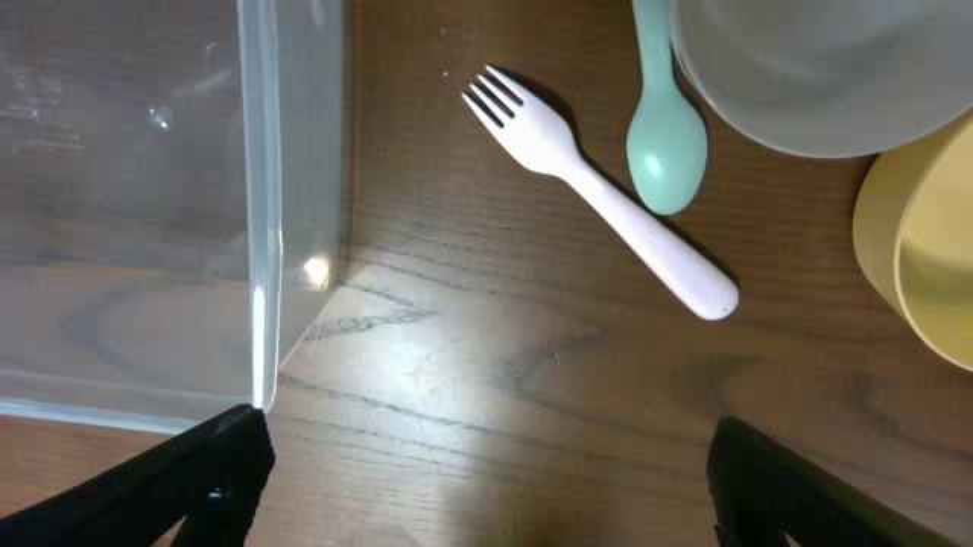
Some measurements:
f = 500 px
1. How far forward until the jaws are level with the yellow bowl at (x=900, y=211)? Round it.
Depth-wise, along the approach, the yellow bowl at (x=900, y=211) lies in front of the fingers by 10 centimeters.
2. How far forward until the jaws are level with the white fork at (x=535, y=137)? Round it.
Depth-wise, along the approach, the white fork at (x=535, y=137) lies in front of the fingers by 14 centimeters.
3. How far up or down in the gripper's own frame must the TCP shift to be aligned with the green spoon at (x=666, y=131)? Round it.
In the gripper's frame, the vertical correction needed to align with the green spoon at (x=666, y=131) is 4 centimeters up.
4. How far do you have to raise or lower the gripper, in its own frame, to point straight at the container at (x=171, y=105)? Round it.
The gripper's vertical error to the container at (x=171, y=105), expressed in its own frame, is 5 centimeters up.
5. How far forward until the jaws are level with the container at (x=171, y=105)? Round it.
Depth-wise, along the approach, the container at (x=171, y=105) lies in front of the fingers by 16 centimeters.
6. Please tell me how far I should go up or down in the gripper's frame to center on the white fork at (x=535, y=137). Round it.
In the gripper's frame, the vertical correction needed to align with the white fork at (x=535, y=137) is 4 centimeters up.
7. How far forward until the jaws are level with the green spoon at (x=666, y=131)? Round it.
Depth-wise, along the approach, the green spoon at (x=666, y=131) lies in front of the fingers by 14 centimeters.
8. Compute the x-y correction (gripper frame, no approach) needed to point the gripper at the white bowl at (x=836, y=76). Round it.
Aligning the claw with the white bowl at (x=836, y=76) in the end effector's frame takes 14 centimeters right and 6 centimeters up.
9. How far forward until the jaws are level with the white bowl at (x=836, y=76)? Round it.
Depth-wise, along the approach, the white bowl at (x=836, y=76) lies in front of the fingers by 15 centimeters.
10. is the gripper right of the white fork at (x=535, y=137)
No
